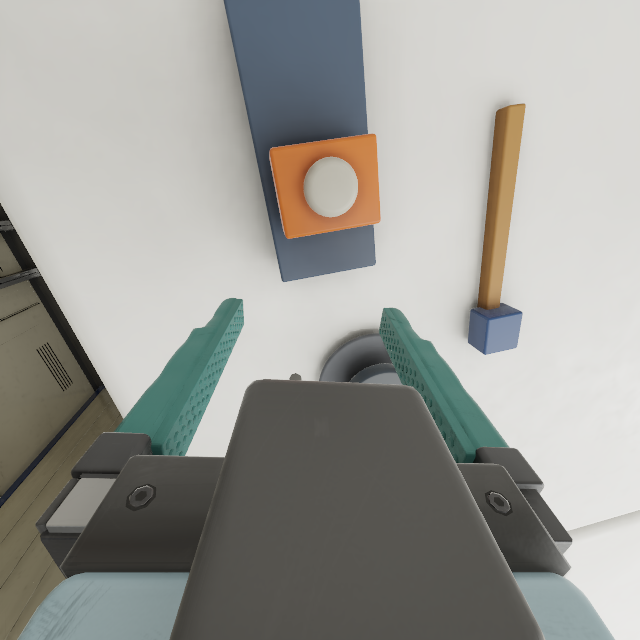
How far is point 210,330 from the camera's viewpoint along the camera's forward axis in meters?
0.12

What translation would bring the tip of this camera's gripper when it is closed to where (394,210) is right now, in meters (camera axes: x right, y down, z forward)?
(0.063, -0.085, 0.057)

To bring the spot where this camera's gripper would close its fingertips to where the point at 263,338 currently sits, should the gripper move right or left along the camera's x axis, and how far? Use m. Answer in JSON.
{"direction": "left", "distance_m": 0.046}

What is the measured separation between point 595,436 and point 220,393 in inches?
19.59

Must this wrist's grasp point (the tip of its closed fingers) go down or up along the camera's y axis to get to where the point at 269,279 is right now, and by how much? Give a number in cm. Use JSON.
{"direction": "up", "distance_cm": 3.1}

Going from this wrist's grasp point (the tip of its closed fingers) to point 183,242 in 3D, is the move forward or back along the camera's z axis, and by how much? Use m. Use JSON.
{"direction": "forward", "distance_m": 0.042}

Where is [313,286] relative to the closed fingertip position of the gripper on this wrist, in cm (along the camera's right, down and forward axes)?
(-0.2, -2.6, 7.1)

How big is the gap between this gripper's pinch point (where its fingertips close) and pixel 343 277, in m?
0.08

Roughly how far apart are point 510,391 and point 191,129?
395mm

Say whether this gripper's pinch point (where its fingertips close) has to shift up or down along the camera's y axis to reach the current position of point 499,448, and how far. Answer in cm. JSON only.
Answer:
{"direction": "down", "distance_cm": 3.8}

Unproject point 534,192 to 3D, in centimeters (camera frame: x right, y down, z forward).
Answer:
(18.1, -10.7, 23.9)

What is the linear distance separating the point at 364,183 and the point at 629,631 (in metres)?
1.38

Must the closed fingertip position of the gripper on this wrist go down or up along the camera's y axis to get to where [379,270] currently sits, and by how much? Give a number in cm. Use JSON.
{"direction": "up", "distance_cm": 4.0}

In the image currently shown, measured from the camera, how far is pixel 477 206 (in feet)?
0.77

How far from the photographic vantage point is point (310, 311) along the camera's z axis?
0.25 metres

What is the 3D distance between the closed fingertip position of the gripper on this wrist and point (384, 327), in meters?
0.04

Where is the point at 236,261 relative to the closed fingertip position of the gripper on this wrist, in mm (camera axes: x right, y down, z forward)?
(-61, -43, 53)

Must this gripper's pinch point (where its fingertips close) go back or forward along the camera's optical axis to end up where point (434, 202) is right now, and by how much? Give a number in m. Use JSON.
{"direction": "forward", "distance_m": 0.060}

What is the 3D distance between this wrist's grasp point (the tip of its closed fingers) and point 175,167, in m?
0.14

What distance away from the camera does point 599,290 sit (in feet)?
0.96
